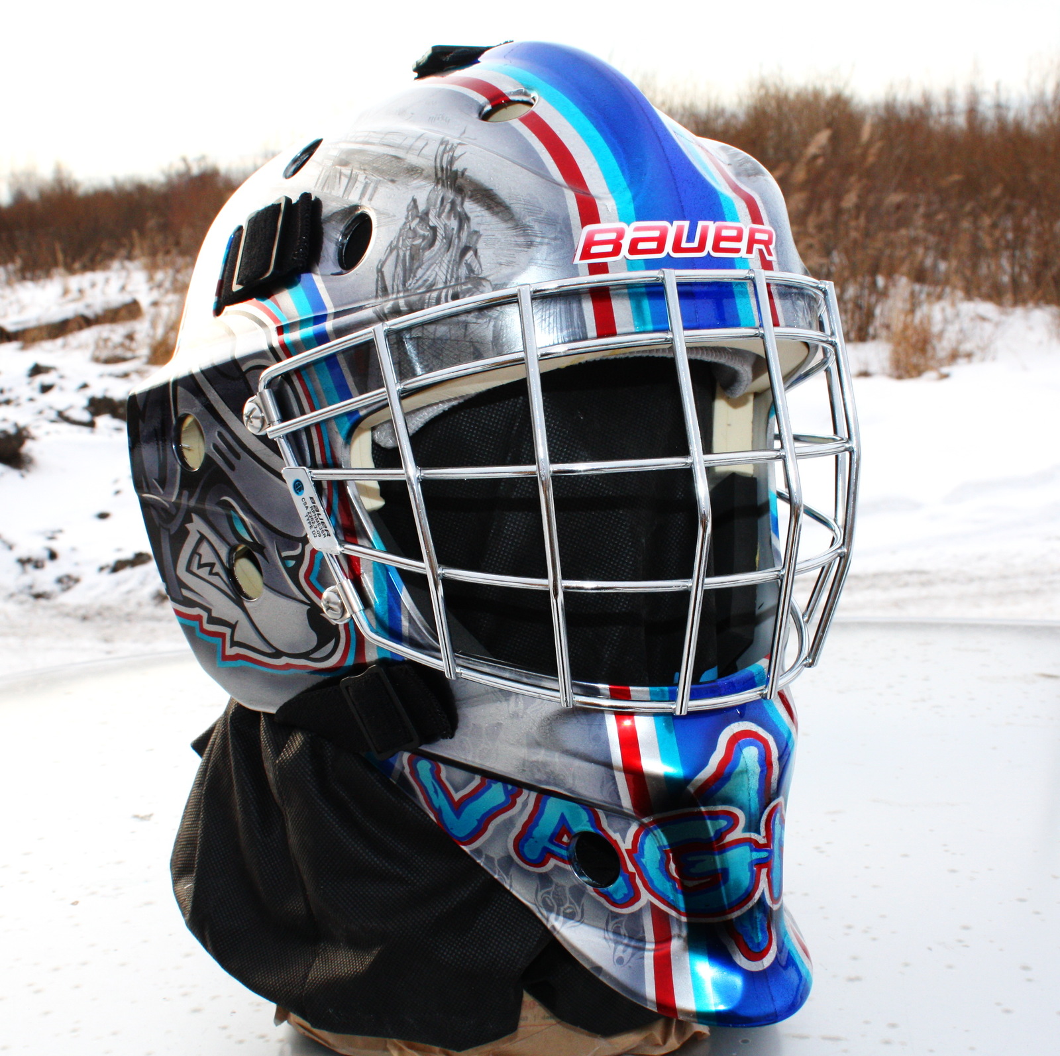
Q1. What is the distance between the camera and the strap buckle at x=379, y=713? Roughly is fine.
A1. Looks like 0.53 meters.

Q2. Depth estimate for the goalie mask at x=530, y=496, please. Roughly is fine.
A2. Approximately 0.53 meters.

Q3. How far does the goalie mask at x=530, y=496 sit from the strap buckle at x=379, y=713? Roughly is fine.
A3. Around 0.09 meters.

Q4. Compare the depth of the surface at x=645, y=385 and the vertical cage bar at x=701, y=494. Which is farther?
A4. The surface at x=645, y=385, by depth.

Q5. How far away does the surface at x=483, y=837 sit from the point where this was shot? Roughly is fine.
A5. It's 0.53 meters away.

Q6. The surface at x=382, y=230 — depth? Roughly is fine.
A6. Approximately 0.52 meters.

Q7. Please tell me the depth of the surface at x=776, y=750 as seen from the camera. Roughly is fine.
A7. About 0.54 meters from the camera.

Q8. How far is the surface at x=645, y=385 located from the vertical cage bar at x=701, y=494? Roughly is fine.
A8. Best guess: 0.08 meters.

